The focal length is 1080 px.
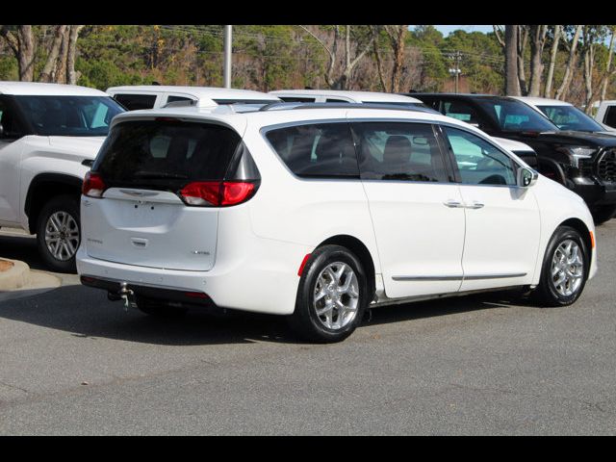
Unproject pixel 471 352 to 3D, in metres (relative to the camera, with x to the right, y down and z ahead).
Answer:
(1.21, 0.91, 8.02)

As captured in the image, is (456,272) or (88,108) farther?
(88,108)

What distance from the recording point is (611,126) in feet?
76.8

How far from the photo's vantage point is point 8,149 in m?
11.8

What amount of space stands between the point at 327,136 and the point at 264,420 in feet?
9.61

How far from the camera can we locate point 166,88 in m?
15.2

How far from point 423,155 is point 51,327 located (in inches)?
132

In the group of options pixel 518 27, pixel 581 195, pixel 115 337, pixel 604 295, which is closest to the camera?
pixel 115 337

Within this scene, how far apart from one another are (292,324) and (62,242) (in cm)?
424

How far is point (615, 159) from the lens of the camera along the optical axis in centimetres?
1634

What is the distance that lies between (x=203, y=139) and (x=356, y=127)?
1.34 m

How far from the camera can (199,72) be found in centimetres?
6750

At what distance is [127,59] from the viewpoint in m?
60.6

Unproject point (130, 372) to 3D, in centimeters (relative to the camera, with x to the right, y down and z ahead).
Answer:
(-118, 95, 718)

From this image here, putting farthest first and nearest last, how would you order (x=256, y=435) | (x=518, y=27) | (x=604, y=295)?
(x=518, y=27), (x=604, y=295), (x=256, y=435)

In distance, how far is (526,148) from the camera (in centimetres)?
1555

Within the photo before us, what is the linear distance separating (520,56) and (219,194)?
3342 cm

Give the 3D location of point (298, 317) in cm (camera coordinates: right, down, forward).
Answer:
(-7, 64, 797)

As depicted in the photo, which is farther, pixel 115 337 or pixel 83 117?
pixel 83 117

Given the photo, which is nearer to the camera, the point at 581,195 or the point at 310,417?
the point at 310,417

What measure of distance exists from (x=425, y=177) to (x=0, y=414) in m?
4.18

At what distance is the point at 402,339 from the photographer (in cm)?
846

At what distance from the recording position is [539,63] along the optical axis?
38094mm
